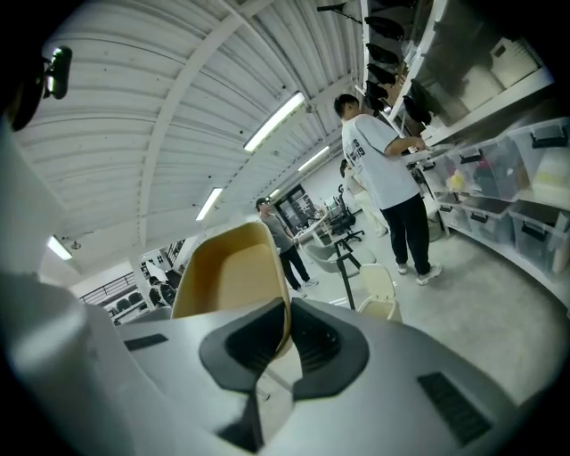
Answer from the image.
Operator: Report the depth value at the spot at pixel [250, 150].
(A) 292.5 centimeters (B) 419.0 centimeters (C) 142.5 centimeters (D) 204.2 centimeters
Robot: (D)
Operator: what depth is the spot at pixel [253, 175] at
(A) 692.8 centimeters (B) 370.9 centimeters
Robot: (B)
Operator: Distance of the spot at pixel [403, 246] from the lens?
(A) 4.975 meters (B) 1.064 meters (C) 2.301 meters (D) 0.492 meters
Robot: (B)
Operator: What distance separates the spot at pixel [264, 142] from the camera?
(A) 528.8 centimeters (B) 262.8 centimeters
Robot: (B)
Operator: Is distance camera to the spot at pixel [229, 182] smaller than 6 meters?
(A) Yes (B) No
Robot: (A)
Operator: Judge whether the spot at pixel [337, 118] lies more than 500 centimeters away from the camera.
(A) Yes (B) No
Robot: (B)
